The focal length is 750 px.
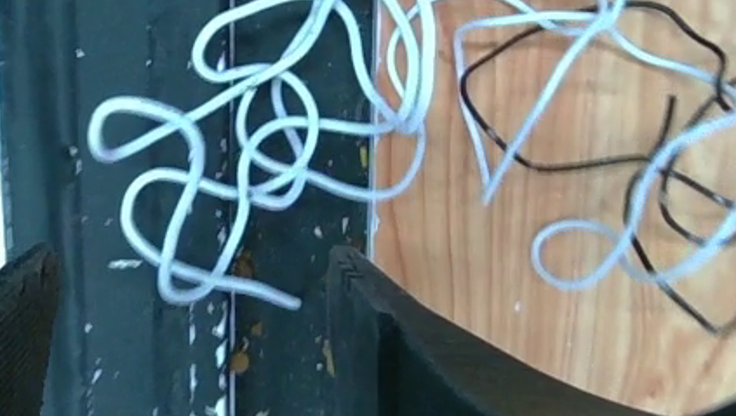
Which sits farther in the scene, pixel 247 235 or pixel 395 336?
pixel 247 235

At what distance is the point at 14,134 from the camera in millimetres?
187

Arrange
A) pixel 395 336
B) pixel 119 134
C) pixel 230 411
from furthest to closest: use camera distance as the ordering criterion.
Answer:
pixel 230 411 > pixel 119 134 > pixel 395 336

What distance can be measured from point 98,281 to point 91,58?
61mm

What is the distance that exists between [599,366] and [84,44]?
0.159 metres

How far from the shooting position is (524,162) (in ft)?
0.653

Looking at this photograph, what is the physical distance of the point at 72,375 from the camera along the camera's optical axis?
0.669 ft

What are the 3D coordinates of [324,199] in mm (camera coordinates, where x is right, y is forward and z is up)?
(-12, 201, 2)

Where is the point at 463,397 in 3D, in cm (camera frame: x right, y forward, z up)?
(0.9, 7.7, -1.8)

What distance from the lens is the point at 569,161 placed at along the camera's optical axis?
0.655ft

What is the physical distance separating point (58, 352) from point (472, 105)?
0.431ft

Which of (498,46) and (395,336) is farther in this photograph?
(498,46)

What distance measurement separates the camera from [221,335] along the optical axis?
8.08 inches

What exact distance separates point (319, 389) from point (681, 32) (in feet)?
0.425

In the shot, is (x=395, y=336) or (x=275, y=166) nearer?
(x=395, y=336)

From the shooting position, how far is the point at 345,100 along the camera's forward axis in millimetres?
196

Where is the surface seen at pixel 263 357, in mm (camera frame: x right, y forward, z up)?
(-29, 209, -42)

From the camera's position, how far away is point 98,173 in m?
0.193

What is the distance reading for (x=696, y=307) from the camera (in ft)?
0.688

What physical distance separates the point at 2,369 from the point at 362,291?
54 millimetres

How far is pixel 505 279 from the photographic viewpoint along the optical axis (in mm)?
205

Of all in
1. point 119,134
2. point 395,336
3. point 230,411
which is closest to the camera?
point 395,336

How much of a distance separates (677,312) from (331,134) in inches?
3.89
